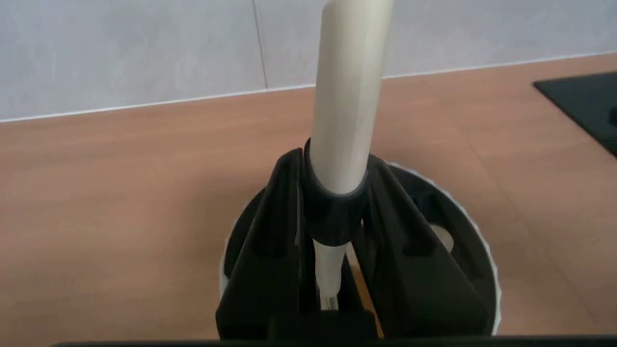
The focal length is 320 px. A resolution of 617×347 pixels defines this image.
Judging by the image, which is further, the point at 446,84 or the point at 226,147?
the point at 446,84

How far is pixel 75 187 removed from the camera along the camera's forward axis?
0.443 meters

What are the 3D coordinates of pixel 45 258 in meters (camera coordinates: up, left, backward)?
(-0.099, 0.318, -0.370)

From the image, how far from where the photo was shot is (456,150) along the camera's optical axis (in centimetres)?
49.7

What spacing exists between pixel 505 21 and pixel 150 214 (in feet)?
2.308

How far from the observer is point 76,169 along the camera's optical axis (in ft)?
1.530

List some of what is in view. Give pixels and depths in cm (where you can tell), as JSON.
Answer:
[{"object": "holder", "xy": [478, 255], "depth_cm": 16.0}, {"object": "cream handle", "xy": [352, 87]}]

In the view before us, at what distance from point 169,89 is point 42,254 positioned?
1.088 ft

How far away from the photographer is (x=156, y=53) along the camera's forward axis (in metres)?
0.518

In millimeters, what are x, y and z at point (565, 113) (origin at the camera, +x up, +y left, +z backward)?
(118, -473, -559)

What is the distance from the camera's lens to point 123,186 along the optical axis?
1.456 ft

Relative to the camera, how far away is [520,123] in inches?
21.38

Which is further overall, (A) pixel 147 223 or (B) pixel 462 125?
(B) pixel 462 125

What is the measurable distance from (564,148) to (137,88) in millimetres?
743

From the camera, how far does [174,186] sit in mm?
444

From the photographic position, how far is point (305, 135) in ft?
1.691

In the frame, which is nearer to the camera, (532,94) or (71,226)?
(71,226)

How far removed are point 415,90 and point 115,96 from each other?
1.859ft
